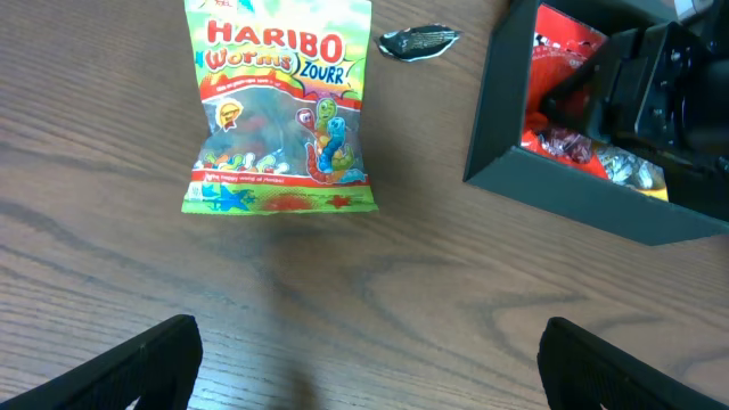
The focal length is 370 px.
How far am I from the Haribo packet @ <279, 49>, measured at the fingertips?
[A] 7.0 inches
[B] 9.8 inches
B

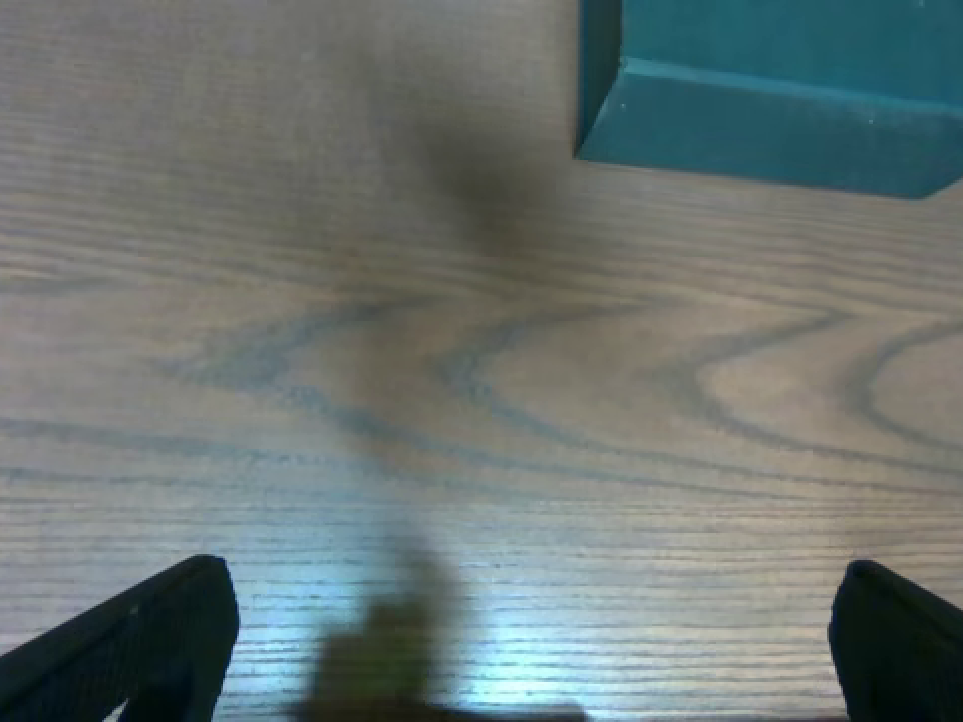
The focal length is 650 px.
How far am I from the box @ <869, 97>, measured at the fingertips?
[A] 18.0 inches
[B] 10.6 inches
B

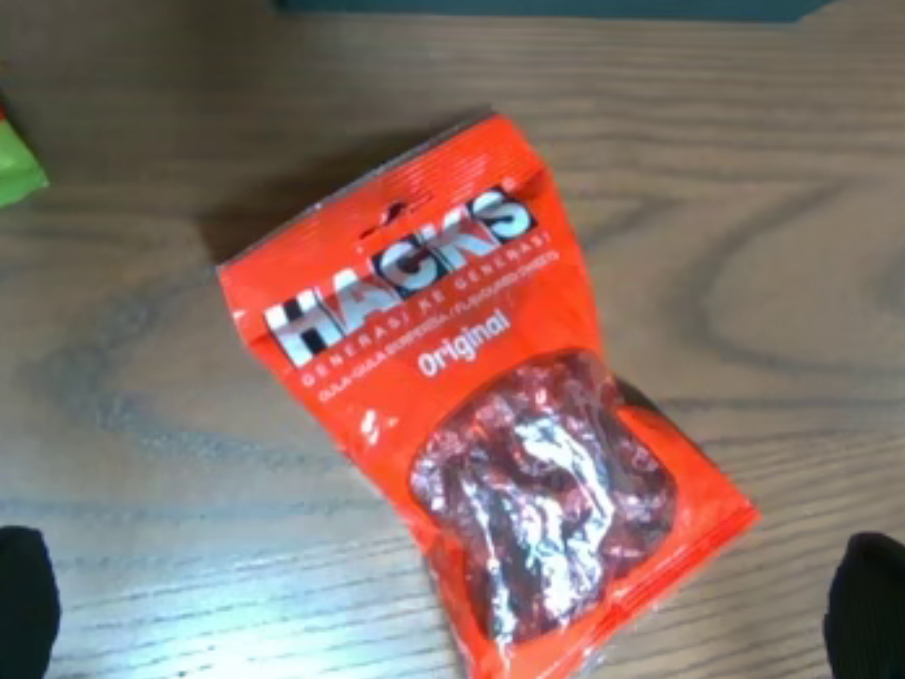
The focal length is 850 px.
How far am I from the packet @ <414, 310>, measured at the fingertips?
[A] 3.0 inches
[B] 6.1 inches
B

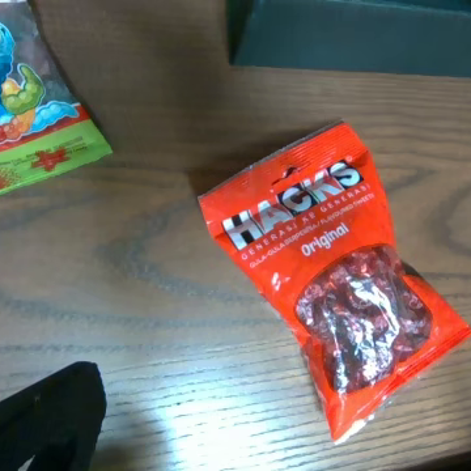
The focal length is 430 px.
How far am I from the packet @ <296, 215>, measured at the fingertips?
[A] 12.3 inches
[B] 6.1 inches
B

